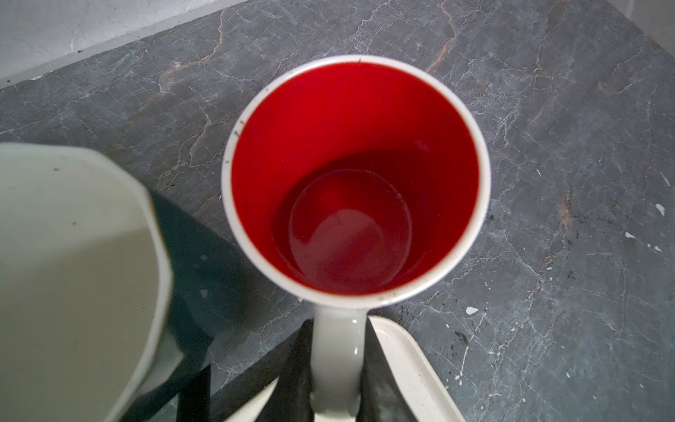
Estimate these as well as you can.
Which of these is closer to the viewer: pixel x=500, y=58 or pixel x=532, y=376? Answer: Pixel x=532, y=376.
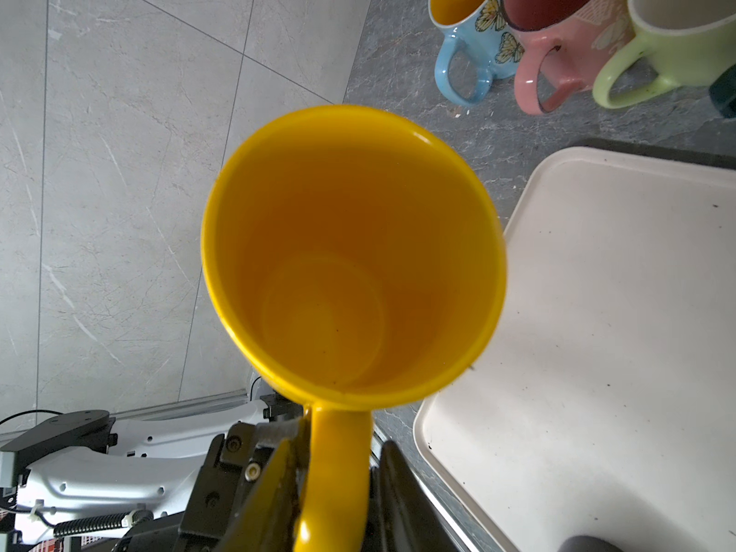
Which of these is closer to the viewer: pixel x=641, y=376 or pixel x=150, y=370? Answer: Pixel x=641, y=376.
